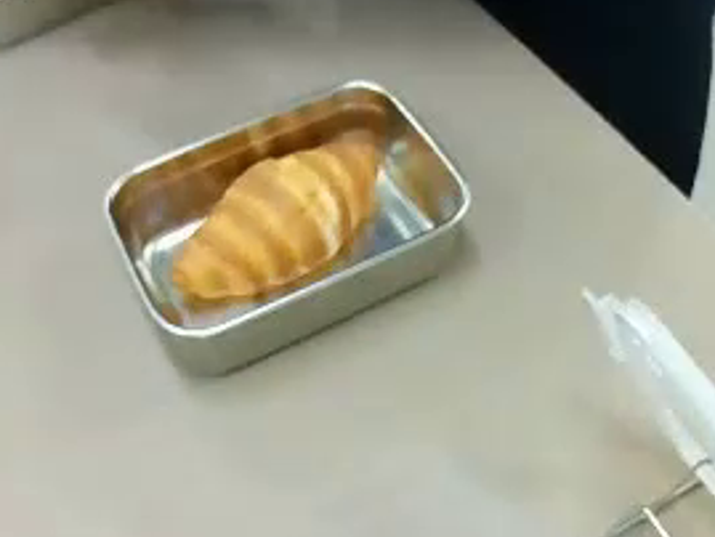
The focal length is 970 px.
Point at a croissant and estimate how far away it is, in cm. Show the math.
Pixel: (291, 214)
Opposite edges: (174, 263), (377, 182)
Apparent size = √((377 − 174)² + (263 − 182)²) = 219 px
Actual size ≈ 12.9 cm
Depth = focal length × actual size ÷ apparent size = 970 × 12.9 ÷ 219 = 57.1 cm
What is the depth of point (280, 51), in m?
0.670
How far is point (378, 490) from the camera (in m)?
0.485
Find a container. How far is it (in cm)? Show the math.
Pixel: (155, 208)
Opposite edges: (137, 291), (441, 152)
Apparent size = √((441 − 137)² + (291 − 152)²) = 334 px
Actual size ≈ 19.1 cm
Depth = focal length × actual size ÷ apparent size = 970 × 19.1 ÷ 334 = 55.5 cm
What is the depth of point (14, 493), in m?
0.491
